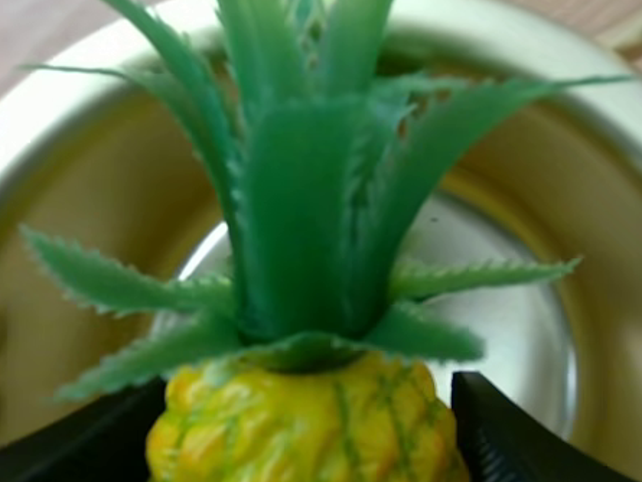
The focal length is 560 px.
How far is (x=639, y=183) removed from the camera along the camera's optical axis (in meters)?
0.086

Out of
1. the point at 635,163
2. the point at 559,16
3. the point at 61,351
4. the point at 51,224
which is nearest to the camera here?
the point at 635,163

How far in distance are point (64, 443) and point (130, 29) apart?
0.217 feet

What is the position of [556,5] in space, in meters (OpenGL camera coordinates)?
(0.066, 0.067, -0.151)

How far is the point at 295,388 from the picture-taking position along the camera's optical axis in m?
0.086

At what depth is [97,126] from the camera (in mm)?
100

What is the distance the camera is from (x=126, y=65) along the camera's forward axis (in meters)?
0.095

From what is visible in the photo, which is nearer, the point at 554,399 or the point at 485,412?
the point at 485,412

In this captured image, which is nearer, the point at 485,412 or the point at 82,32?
the point at 485,412

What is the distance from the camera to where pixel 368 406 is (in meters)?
0.086

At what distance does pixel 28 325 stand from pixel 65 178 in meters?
0.035

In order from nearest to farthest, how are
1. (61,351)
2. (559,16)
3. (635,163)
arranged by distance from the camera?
(635,163) < (61,351) < (559,16)

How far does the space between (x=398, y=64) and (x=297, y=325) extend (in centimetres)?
4.5

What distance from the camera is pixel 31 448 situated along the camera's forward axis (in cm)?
8.7

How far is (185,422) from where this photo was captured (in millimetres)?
89

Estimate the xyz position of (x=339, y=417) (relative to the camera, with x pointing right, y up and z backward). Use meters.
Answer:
(0.003, -0.026, -0.083)

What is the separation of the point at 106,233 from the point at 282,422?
6.4cm

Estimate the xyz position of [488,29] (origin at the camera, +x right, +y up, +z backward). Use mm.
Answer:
(26, 33, -84)

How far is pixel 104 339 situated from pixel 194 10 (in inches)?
3.33

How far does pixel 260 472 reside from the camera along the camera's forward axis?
7.9 cm

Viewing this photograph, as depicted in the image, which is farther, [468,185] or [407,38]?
[468,185]

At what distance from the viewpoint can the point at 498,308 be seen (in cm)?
15.1
